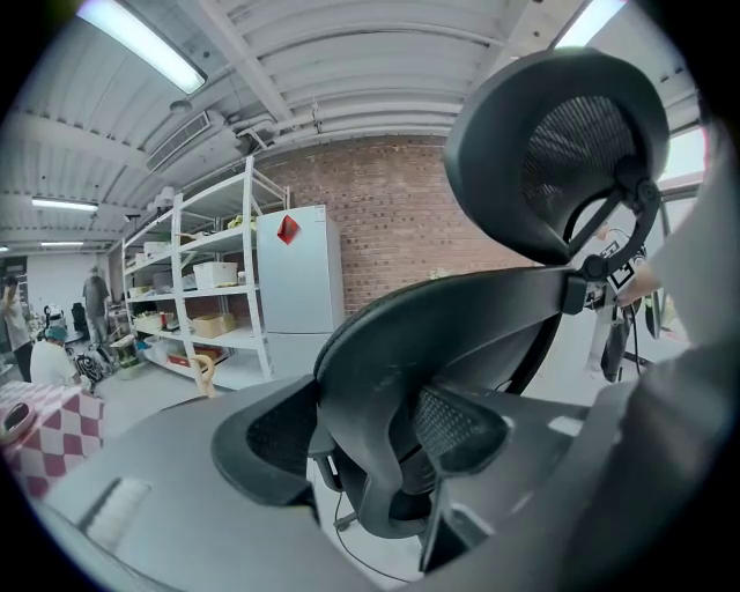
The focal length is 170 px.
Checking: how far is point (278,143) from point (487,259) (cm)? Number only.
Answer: 249.1
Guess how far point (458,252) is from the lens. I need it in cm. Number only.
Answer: 160.6
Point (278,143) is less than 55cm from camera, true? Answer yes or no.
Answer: no
